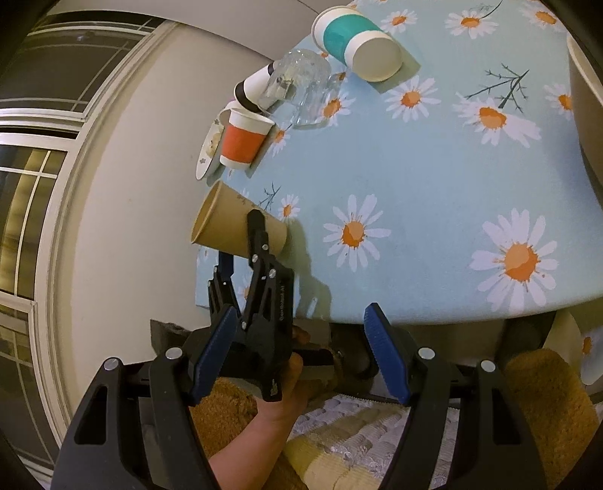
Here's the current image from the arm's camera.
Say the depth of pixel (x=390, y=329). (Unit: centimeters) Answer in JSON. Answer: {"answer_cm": 9.1}
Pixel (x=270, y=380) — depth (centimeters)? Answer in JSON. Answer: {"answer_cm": 17.4}
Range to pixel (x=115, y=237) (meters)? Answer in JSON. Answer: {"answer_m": 0.619}
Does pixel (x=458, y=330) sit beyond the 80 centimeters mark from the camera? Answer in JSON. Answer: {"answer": false}
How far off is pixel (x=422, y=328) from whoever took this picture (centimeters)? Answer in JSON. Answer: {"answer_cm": 49.5}
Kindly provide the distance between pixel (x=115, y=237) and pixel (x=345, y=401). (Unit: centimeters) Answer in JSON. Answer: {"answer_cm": 85.6}
